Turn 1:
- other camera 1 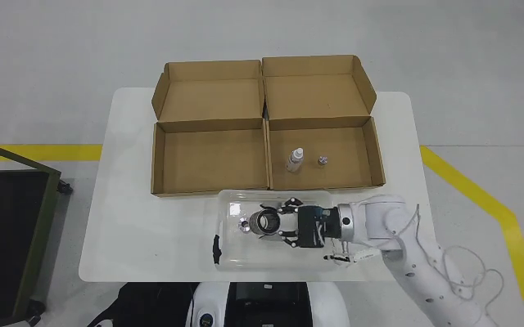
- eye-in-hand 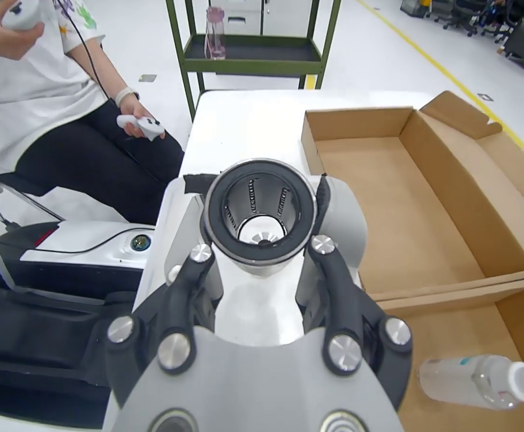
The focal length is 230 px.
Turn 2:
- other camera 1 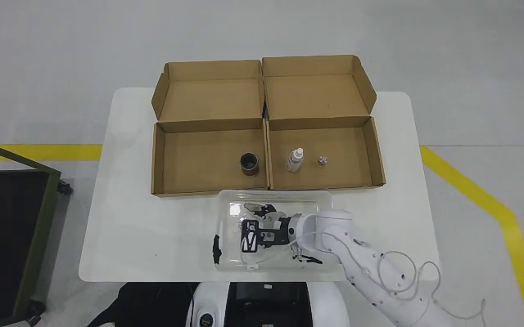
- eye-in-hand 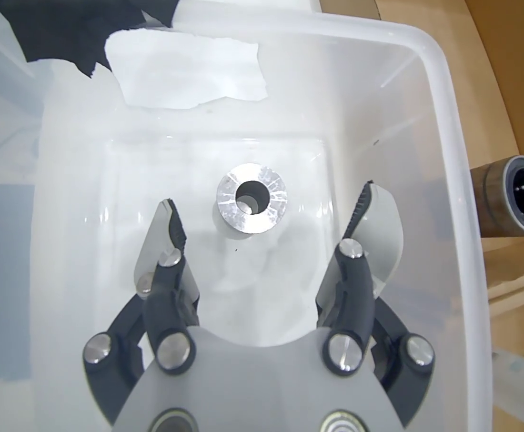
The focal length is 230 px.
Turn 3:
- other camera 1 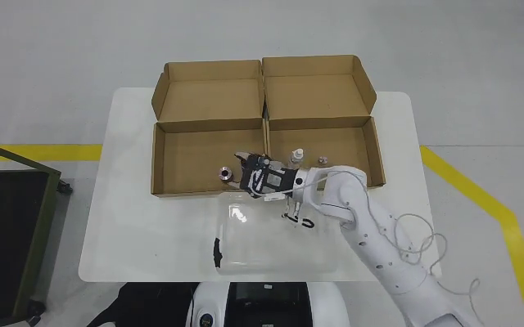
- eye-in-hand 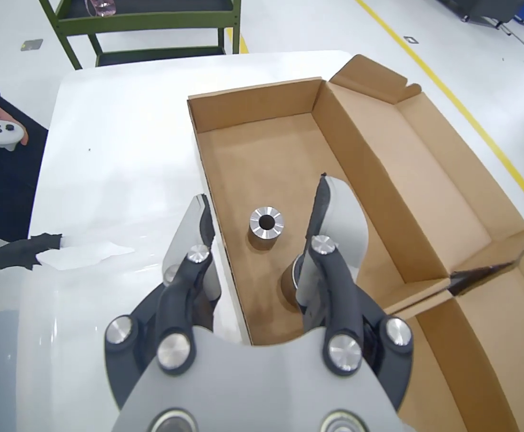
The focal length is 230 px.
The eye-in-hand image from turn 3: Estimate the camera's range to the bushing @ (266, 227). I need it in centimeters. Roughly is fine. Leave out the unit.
26
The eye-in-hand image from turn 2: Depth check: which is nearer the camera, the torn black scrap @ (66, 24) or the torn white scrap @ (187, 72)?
torn black scrap
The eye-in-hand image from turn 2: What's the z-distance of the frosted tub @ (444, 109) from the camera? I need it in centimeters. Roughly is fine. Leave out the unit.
9
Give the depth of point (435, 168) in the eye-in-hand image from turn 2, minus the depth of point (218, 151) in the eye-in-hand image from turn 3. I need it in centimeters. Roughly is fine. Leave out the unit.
-25
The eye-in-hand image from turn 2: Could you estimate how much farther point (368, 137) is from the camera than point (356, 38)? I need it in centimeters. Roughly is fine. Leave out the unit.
5
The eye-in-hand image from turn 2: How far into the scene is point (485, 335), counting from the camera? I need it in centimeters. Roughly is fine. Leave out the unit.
8
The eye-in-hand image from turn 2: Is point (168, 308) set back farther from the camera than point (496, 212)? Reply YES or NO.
NO.
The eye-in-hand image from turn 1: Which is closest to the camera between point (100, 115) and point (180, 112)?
point (100, 115)
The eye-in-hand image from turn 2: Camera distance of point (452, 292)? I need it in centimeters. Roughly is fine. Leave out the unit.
9
